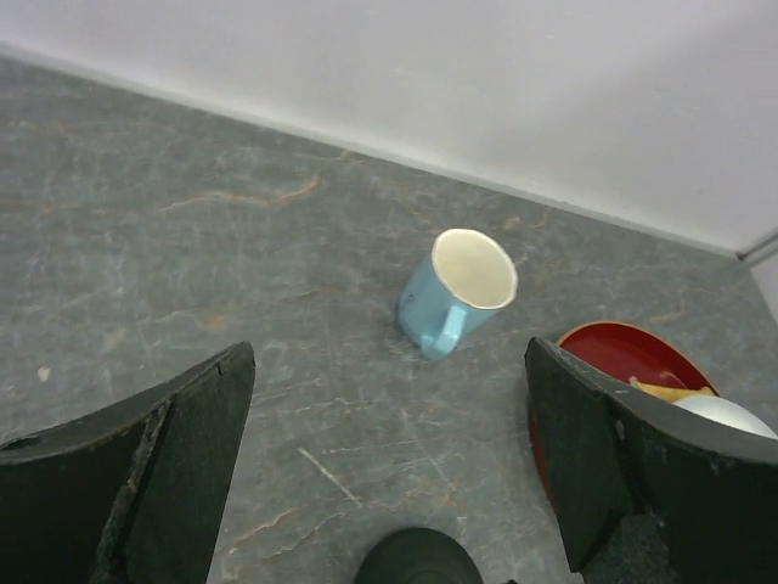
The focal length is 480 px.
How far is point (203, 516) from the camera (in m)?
0.108
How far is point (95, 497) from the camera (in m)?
0.070
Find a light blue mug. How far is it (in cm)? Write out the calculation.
Position in the image: (466, 280)
Edges: (402, 329), (500, 247)
Size in pixels = sqrt((500 - 402)^2 + (329 - 247)^2) = 128 px
Physical size: about 12.2 cm
Depth = focal length * physical size / size in pixels = 480 * 12.2 / 128 = 45.8 cm
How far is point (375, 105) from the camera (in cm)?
58.2
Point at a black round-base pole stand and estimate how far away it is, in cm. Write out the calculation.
Position in the image: (417, 554)
Edges: (367, 556), (468, 556)
Size in pixels = 468 - 367 = 101 px
Physical size: about 8.4 cm
Depth = focal length * physical size / size in pixels = 480 * 8.4 / 101 = 39.9 cm
